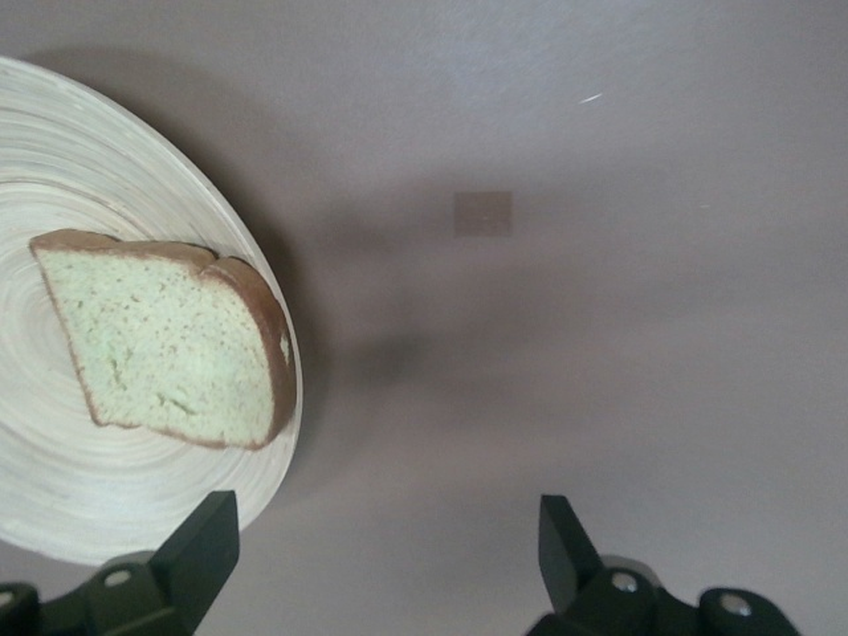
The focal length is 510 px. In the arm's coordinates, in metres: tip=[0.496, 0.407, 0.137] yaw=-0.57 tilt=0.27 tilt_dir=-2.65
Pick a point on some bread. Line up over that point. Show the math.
Bread: at (175, 327)
Where the gripper would land: (437, 342)
Error right in the picture ≈ -0.127 m
Error up in the picture ≈ 0.023 m
Picture right, in the arm's axes = (cos(yaw), sin(yaw)) = (cos(-0.57), sin(-0.57)) = (0.842, -0.540)
Picture up, in the arm's axes = (-sin(yaw), cos(yaw)) = (0.540, 0.842)
Move = error right × picture right + error up × picture up = -0.127 × (0.842, -0.540) + 0.023 × (0.540, 0.842) = (-0.095, 0.088) m
Target = tip + move = (0.496, 0.407) + (-0.095, 0.088) = (0.401, 0.495) m
Length of the move = √((-0.095)² + 0.088²) = 0.129 m
Already lined up (within 0.02 m)? 0.129 ≥ 0.02, so no
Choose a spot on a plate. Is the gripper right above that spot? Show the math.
Plate: at (89, 493)
Where the gripper would land: (437, 342)
Error right in the picture ≈ -0.241 m
Error up in the picture ≈ -0.117 m
Picture right, in the arm's axes = (cos(yaw), sin(yaw)) = (cos(-0.57), sin(-0.57)) = (0.842, -0.540)
Picture up, in the arm's axes = (-sin(yaw), cos(yaw)) = (0.540, 0.842)
Move = error right × picture right + error up × picture up = -0.241 × (0.842, -0.540) + (-0.117) × (0.540, 0.842) = (-0.266, 0.032) m
Target = tip + move = (0.496, 0.407) + (-0.266, 0.032) = (0.230, 0.439) m
Length of the move = √((-0.266)² + 0.032²) = 0.268 m
Lined up (within 0.02 m)? 0.268 ≥ 0.02, so no
